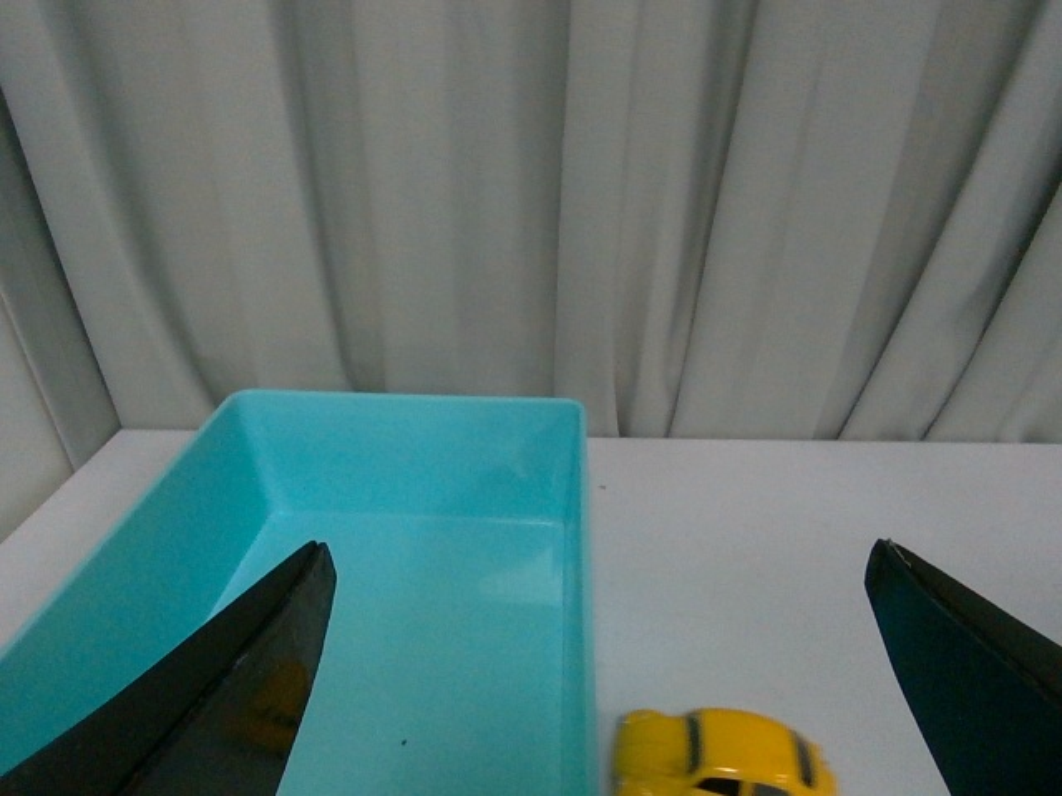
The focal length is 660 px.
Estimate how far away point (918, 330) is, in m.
0.53
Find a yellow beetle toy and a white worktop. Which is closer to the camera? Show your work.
Yellow beetle toy: at (719, 755), depth: about 29.7 cm
White worktop: at (780, 548), depth: about 48.1 cm
Comparison: 29.7 < 48.1
Closer: yellow beetle toy
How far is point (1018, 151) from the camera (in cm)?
44.1
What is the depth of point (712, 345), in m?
0.53
